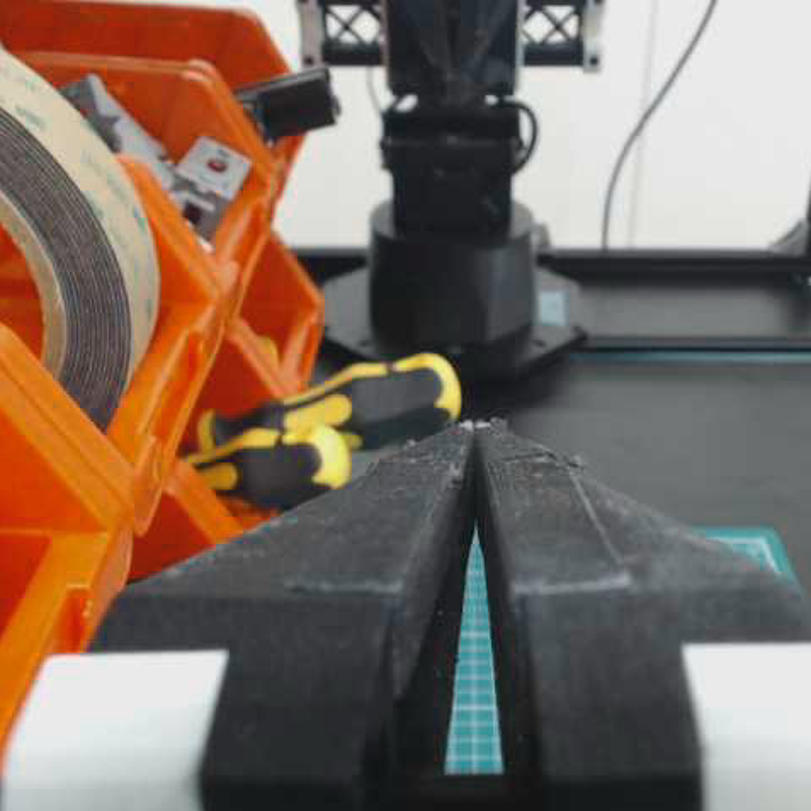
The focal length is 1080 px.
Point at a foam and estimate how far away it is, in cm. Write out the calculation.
Pixel: (65, 240)
Endpoints: (13, 241), (133, 189)
Size in pixels = √((133 - 13)² + (241 - 189)²) = 131 px
True size ≈ 3.1 cm
Distance = focal length · true size / size in pixels = 1080 · 3.1 / 131 = 25.6 cm
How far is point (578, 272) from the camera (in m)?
0.96
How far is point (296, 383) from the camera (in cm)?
47.1
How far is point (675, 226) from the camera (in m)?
2.09
